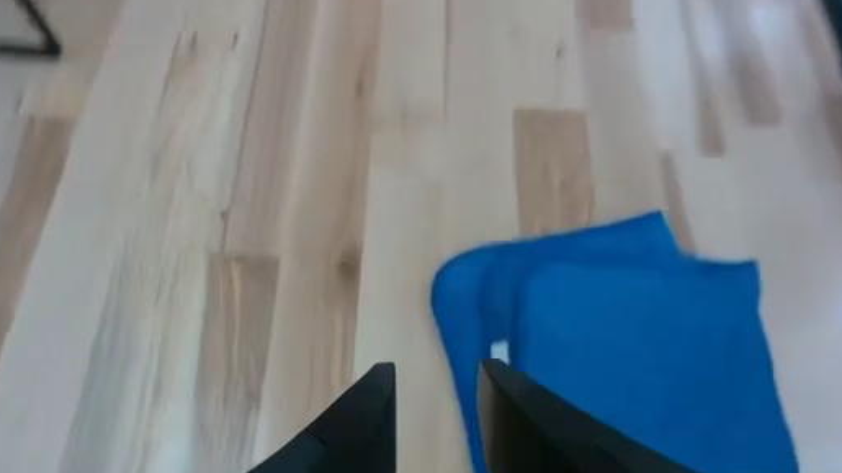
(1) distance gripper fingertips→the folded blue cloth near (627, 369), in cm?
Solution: Roughly 18.9 cm
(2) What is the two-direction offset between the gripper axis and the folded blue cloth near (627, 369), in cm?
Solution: Right by 10.9 cm / down by 7.0 cm
